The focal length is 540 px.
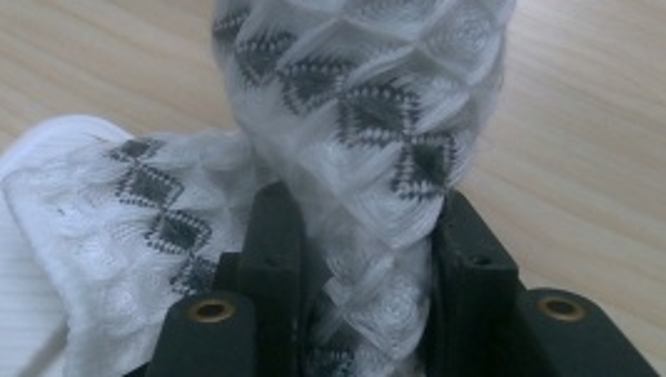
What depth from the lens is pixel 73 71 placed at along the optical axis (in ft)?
0.552

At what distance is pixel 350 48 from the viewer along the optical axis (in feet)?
0.246

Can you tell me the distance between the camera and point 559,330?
0.067 m

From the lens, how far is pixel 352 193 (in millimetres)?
77

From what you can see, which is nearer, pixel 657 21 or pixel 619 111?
pixel 619 111

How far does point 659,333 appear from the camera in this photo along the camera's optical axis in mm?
144

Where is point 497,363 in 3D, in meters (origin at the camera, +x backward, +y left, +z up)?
(-0.076, -0.023, -0.024)

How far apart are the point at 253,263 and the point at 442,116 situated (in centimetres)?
3.3

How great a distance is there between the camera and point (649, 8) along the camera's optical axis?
8.38 inches

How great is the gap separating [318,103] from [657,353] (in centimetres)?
11.8

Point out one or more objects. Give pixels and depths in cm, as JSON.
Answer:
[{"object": "white patterned cloth", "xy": [365, 48], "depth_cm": 7.5}]

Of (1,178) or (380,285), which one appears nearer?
(380,285)

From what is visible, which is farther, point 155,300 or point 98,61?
point 98,61

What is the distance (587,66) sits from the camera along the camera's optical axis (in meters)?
0.192

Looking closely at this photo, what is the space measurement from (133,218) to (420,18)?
0.215 feet

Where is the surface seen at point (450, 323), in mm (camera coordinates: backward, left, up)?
(-77, -16, -19)

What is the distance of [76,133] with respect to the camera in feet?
0.456

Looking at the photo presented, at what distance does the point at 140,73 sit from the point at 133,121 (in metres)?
0.019
